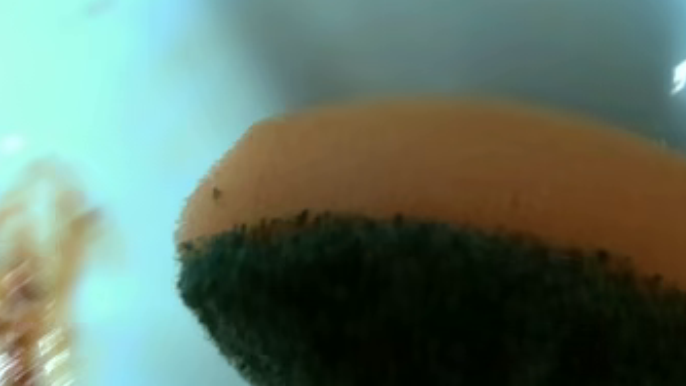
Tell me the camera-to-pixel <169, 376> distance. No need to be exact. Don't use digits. eleven centimetres
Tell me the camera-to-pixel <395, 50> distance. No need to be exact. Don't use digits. ten centimetres
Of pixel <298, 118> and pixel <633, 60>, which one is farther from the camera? pixel <633, 60>
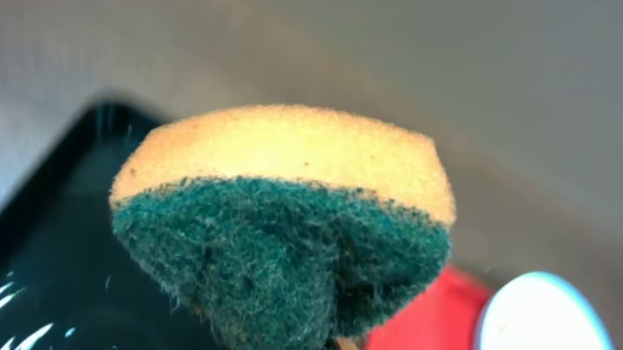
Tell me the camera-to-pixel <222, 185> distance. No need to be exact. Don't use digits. six centimetres
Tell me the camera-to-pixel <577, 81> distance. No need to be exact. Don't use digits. forty-five centimetres
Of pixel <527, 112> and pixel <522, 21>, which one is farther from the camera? pixel <527, 112>
